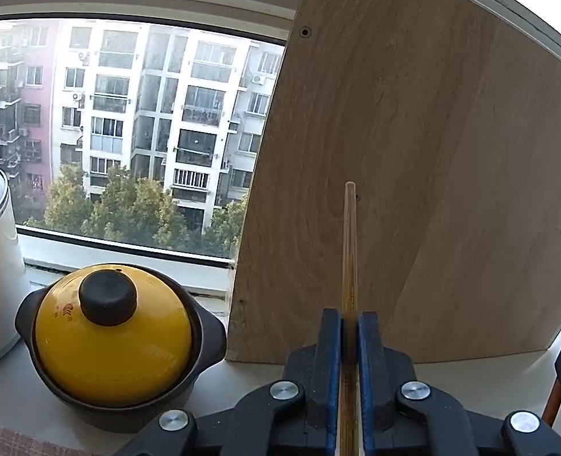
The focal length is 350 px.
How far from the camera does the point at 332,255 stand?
1.071 ft

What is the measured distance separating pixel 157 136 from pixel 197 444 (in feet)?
1.218

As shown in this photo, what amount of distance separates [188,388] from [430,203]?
0.273 meters

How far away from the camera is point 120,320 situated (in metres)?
0.251

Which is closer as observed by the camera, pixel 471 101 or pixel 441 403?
pixel 441 403

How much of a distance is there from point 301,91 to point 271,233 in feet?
0.403

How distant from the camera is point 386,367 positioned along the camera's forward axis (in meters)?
0.085

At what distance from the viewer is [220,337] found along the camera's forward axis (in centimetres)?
30.2

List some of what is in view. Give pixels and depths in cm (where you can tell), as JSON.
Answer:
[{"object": "light wooden chopstick", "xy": [350, 243]}, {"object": "large wooden board", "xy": [430, 190], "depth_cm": 30.9}, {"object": "yellow-lidded black pot", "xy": [111, 334], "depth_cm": 24.5}]

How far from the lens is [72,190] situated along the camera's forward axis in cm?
40.1

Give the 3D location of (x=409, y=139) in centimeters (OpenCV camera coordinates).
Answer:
(10.9, -7.7, 28.5)

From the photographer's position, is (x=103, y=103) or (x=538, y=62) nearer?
(x=538, y=62)

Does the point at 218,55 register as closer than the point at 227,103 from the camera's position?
Yes

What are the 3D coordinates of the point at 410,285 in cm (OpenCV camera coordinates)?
(13.7, 6.2, 35.6)

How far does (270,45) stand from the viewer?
32.8 cm

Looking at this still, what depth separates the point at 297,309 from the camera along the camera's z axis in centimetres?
34.9

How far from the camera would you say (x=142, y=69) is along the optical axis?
337 mm

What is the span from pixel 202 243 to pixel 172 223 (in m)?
0.049
